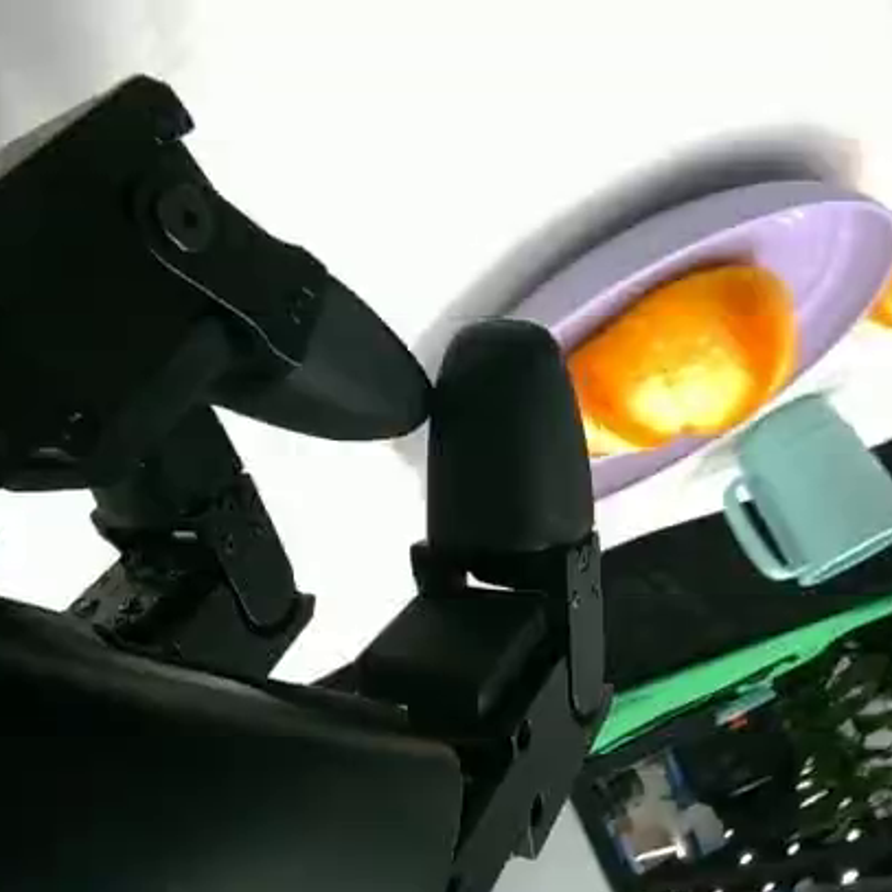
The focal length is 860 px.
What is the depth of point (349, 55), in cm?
16.5
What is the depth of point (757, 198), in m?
0.241
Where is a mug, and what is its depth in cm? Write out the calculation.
Position in the image: (827, 500)
Edges: (741, 544), (871, 451)
Size in the image = √((871 - 741)² + (544 - 451)²) = 160 px
True size ≈ 9.3 cm
Depth = focal length × true size / size in the image = 860 × 9.3 / 160 = 50.0 cm
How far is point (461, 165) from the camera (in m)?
0.206
